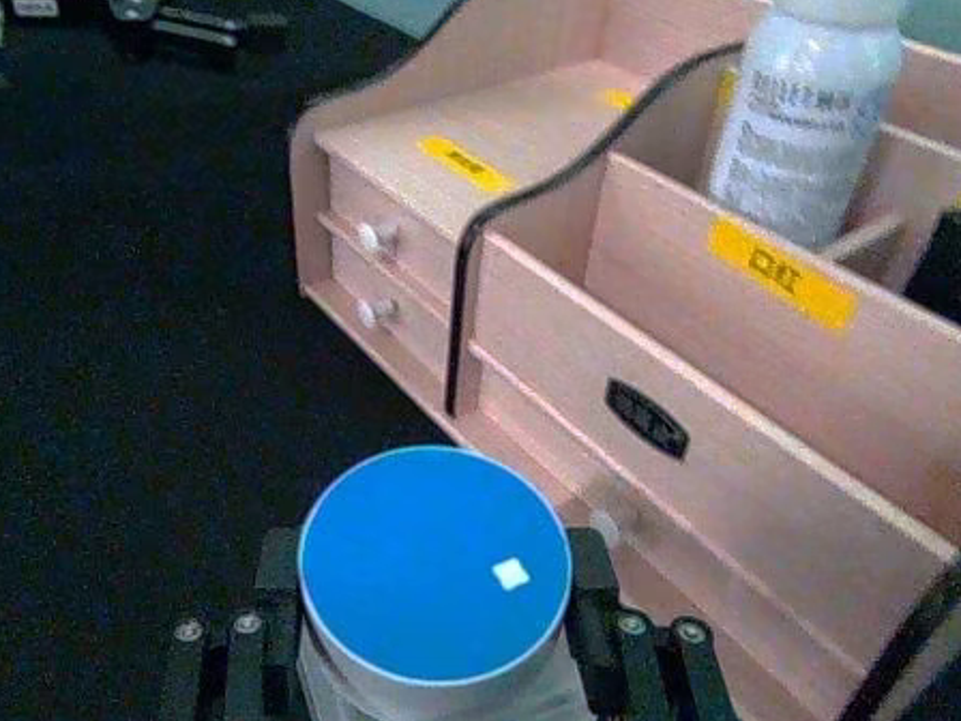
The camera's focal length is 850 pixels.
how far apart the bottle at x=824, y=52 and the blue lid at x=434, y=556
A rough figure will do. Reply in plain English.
The estimated distance from the blue lid at x=434, y=556 to the bottle at x=824, y=52 is 188mm.
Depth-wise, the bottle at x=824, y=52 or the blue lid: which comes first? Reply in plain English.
Comparing the bottle at x=824, y=52 and the blue lid, the smaller distance from the camera belongs to the blue lid.
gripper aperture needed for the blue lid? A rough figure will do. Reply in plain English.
To fit around the blue lid, the fingers should spread 45mm.
